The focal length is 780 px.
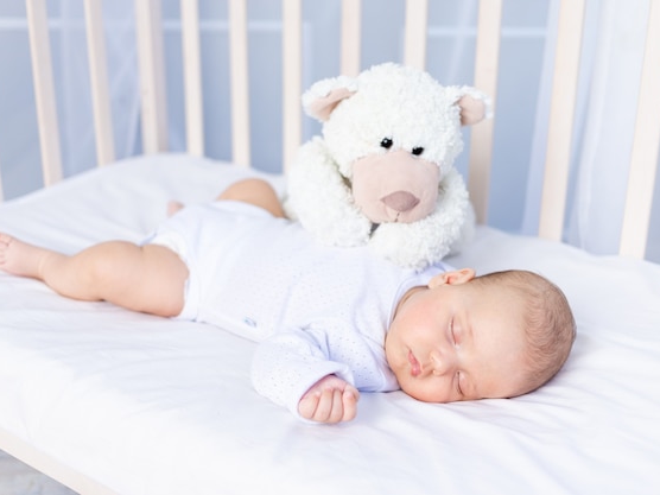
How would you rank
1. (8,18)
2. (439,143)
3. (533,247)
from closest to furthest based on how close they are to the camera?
(439,143)
(533,247)
(8,18)

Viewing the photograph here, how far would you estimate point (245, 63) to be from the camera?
1483mm

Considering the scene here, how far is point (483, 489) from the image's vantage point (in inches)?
25.7

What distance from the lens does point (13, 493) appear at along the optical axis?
1.08m

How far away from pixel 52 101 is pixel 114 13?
369mm

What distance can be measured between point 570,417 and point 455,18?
1022mm

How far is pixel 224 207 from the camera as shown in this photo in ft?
3.83

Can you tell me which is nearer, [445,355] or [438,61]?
[445,355]

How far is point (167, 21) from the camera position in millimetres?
1852

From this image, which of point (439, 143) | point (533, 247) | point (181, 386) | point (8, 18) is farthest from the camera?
point (8, 18)

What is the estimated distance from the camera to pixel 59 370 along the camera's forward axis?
840 millimetres

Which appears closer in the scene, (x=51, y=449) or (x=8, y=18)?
(x=51, y=449)

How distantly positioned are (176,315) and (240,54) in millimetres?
624

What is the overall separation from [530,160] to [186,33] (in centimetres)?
74

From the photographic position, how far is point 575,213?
1.31 metres

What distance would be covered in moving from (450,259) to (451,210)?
0.16 meters

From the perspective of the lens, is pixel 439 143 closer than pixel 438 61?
Yes

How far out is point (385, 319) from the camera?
0.93m

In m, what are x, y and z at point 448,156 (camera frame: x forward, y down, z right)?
(1.01, -0.12, 0.15)

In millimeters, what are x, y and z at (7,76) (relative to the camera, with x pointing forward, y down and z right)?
(1610, -354, -668)

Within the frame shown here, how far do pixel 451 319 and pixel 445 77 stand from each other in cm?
87

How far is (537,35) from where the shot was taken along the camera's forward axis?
1.54 metres

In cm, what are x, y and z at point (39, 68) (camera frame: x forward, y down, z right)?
(139, -32, -52)
